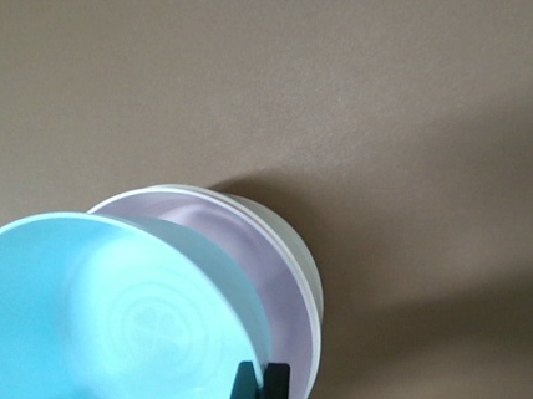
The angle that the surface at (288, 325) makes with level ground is 19°.
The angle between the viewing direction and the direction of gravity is 23°.
